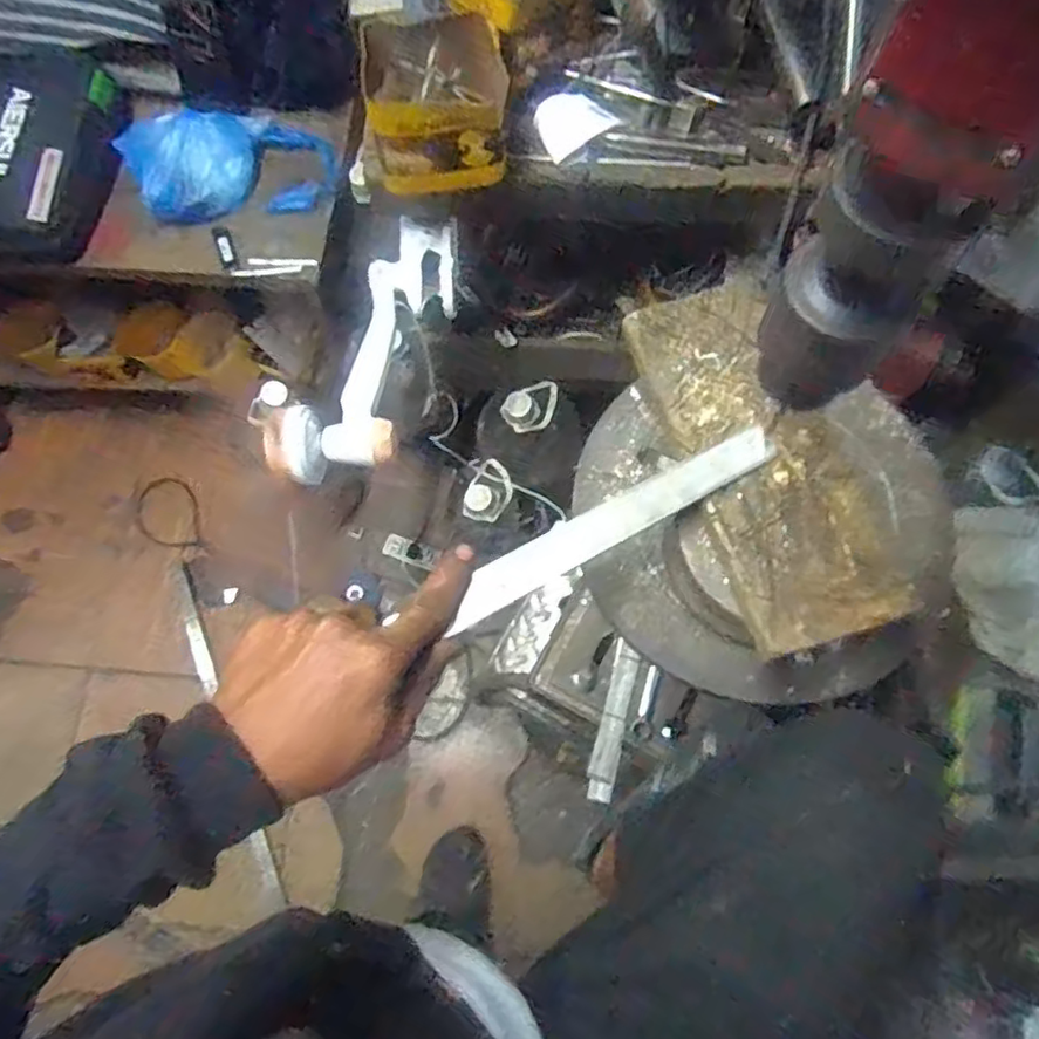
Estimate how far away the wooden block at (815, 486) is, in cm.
42.9
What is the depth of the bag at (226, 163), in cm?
101.8
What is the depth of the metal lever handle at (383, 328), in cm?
77.1
